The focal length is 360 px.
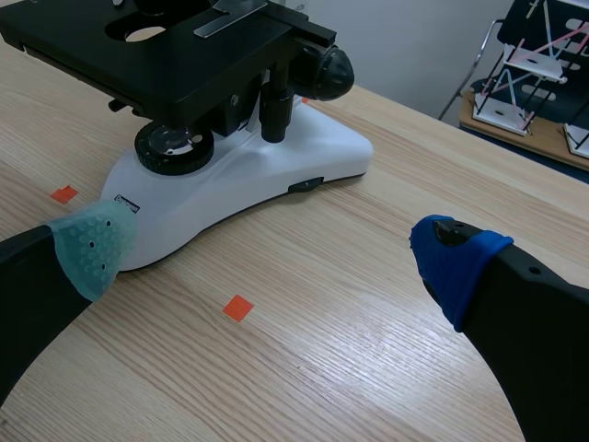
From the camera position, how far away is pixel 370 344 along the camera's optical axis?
0.304 m

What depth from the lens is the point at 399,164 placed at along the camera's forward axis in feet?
1.481

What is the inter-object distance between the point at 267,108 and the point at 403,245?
0.197 metres

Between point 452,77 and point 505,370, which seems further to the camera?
point 452,77

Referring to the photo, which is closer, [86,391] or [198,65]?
[198,65]

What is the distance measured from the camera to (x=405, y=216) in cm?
39.9

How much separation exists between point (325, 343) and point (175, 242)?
15.2 centimetres

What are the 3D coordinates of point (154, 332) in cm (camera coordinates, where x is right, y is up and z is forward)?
(-11.6, -9.0, 28.5)

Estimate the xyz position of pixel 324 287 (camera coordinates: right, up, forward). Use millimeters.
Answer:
(22, -63, 331)

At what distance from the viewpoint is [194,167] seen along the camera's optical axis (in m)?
0.292

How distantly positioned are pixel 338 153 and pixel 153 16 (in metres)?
0.218

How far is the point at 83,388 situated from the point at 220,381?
96 millimetres

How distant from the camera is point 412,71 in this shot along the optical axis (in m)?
1.339

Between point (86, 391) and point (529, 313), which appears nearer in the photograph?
point (529, 313)

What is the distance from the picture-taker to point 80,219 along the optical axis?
9.4 centimetres

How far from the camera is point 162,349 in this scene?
0.278 m

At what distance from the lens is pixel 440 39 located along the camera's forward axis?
4.047 ft

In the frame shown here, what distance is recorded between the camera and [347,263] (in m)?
0.351

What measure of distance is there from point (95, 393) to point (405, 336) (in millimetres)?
246

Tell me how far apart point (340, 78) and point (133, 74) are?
170 millimetres

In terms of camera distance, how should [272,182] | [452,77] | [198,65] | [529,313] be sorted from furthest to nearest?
[452,77]
[272,182]
[198,65]
[529,313]

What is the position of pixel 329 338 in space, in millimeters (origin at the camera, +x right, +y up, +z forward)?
(25, -100, 302)

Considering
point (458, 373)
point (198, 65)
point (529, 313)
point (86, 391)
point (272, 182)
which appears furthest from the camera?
point (272, 182)
